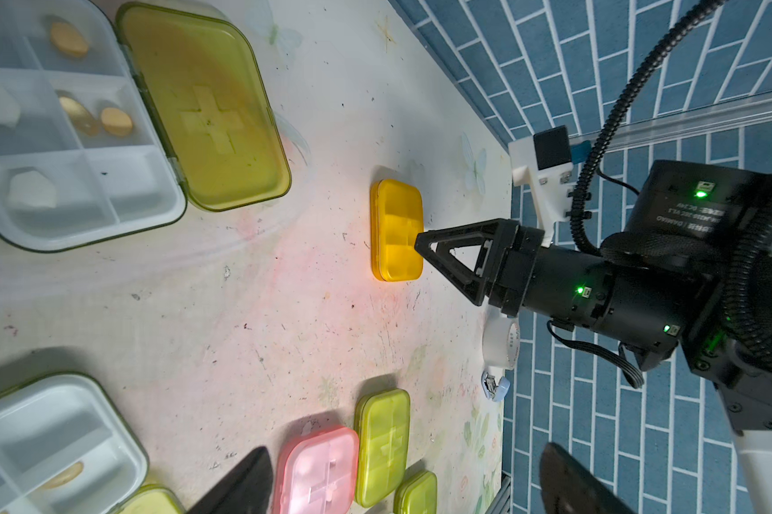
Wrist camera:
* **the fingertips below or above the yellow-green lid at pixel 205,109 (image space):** below
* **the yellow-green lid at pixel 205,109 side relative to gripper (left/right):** left
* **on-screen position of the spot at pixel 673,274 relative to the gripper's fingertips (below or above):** above
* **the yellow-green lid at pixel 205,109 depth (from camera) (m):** 0.183
